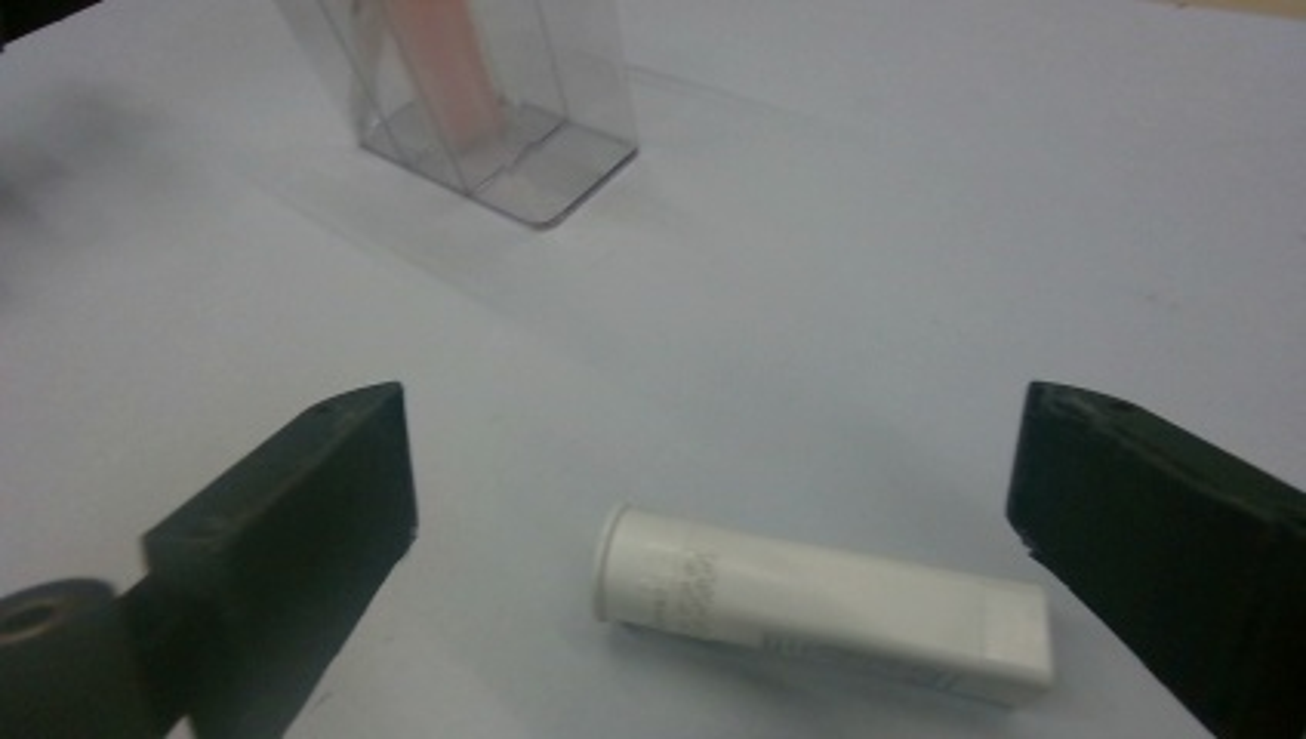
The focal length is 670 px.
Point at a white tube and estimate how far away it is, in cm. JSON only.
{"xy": [823, 605], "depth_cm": 12.9}
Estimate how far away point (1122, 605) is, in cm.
7.6
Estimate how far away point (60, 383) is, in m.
0.24
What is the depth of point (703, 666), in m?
0.15
